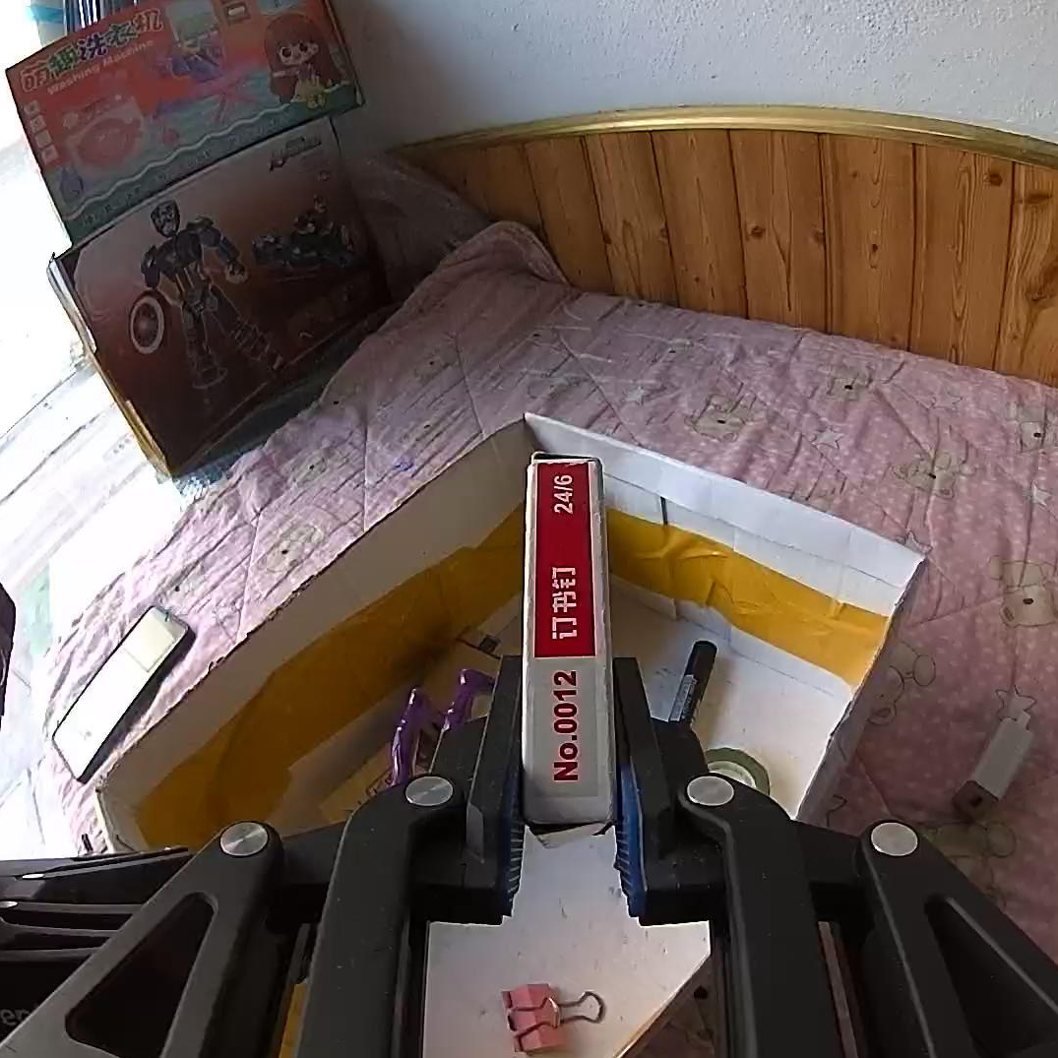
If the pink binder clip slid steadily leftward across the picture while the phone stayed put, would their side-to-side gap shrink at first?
yes

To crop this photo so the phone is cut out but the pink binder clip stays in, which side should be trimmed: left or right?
left

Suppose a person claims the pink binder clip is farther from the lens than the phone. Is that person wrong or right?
wrong

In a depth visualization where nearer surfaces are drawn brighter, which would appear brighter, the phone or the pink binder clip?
the pink binder clip

